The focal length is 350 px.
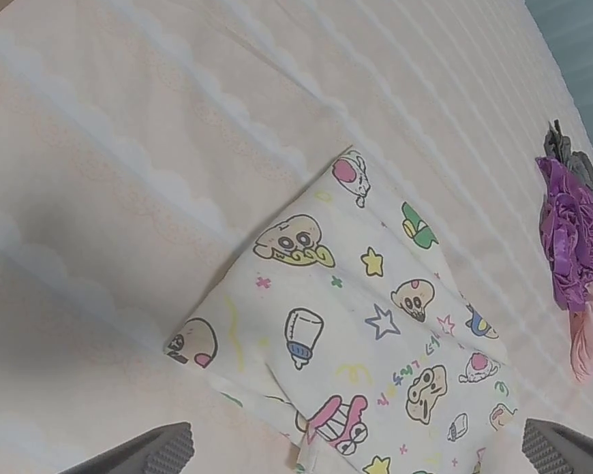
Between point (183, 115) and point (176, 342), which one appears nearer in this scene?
point (176, 342)

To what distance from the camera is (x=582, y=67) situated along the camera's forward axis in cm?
117.4

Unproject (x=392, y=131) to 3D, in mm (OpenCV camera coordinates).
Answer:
(93, -107, 337)

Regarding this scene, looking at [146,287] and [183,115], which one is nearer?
[146,287]

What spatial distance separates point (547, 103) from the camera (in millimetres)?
765

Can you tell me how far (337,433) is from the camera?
7.93 inches

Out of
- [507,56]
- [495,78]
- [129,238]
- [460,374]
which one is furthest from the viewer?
[507,56]

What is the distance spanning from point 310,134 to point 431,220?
16.0 cm

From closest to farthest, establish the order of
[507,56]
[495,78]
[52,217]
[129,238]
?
[52,217] < [129,238] < [495,78] < [507,56]

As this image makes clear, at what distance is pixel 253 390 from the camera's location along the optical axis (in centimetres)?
19.2

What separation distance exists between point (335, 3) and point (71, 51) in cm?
25.5

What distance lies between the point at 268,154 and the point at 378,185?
0.099 meters

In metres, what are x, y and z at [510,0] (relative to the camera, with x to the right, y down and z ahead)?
(0.575, -0.686, 0.775)

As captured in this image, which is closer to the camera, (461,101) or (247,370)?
(247,370)

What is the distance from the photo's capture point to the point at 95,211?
0.182 m

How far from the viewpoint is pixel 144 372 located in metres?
0.177

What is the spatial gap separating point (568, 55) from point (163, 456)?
182.8cm

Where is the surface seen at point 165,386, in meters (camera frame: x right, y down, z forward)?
(-0.074, 0.080, 0.181)

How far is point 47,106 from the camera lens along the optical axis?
173 mm

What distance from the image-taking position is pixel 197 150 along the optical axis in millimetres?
223

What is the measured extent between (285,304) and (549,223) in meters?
0.583

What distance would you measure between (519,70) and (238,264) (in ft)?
2.578

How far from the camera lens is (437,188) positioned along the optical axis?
0.367m
